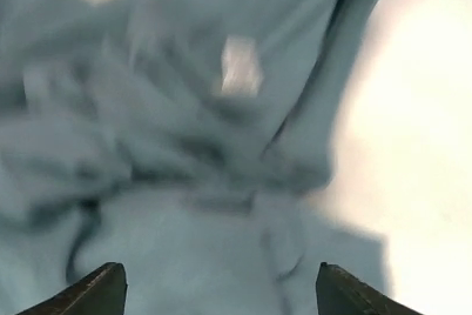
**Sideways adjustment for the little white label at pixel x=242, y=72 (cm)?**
right by 1 centimeter

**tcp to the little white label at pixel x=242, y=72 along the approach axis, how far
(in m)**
approximately 0.14 meters

